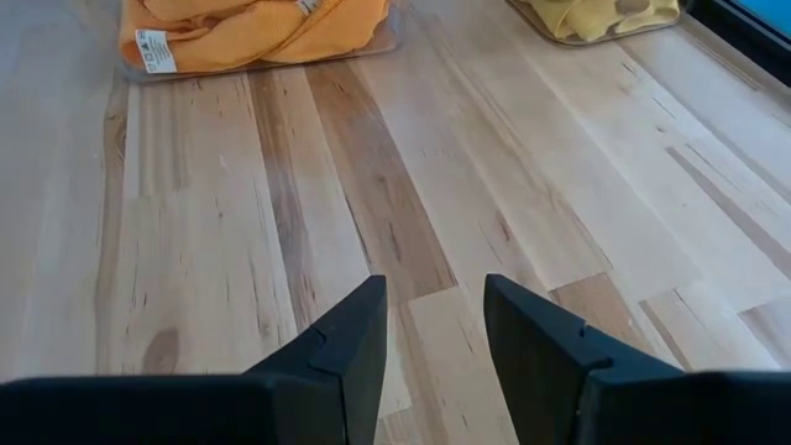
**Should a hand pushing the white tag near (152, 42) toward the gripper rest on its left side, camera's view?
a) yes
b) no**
a

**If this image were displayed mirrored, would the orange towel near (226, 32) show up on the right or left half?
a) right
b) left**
a

